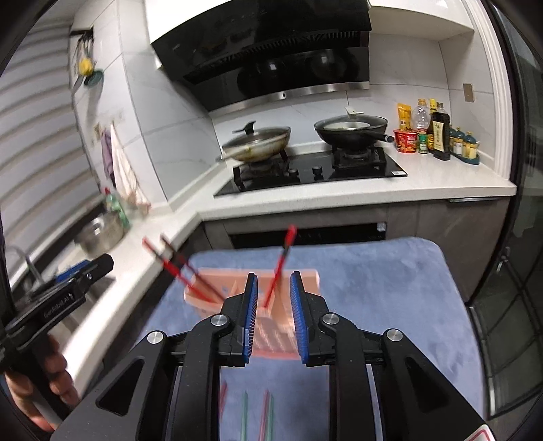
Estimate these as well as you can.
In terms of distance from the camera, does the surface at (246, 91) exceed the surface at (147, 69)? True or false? true
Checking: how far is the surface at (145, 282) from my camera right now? ~19.6 inches
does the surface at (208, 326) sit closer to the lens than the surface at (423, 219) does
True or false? true
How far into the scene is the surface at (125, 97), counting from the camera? ~21.7 inches
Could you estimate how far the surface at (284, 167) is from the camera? ~36.4 inches
